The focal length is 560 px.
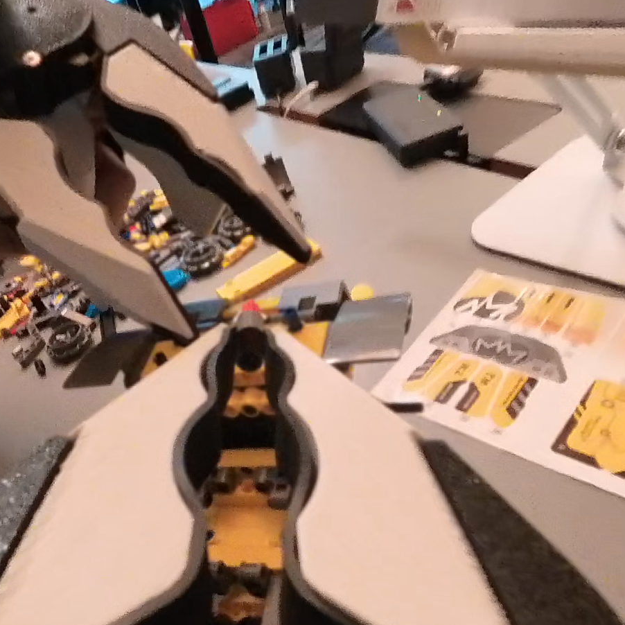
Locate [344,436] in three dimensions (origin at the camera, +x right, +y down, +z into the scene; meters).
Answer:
(0.005, 0.022, 0.096)

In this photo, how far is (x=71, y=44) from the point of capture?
203 mm

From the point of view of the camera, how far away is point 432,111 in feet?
1.88

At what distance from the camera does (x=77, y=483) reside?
8.0cm

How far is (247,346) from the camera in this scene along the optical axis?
5.63 inches

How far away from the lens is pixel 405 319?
18.2 cm

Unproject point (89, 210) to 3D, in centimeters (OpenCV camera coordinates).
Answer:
(-7.1, -3.1, 17.5)

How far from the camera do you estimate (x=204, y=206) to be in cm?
22.7

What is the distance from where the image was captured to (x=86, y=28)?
0.677 feet

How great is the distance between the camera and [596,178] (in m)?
0.45

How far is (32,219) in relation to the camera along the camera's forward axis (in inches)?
6.64

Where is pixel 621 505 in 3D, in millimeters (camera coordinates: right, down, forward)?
(134, 87, 252)
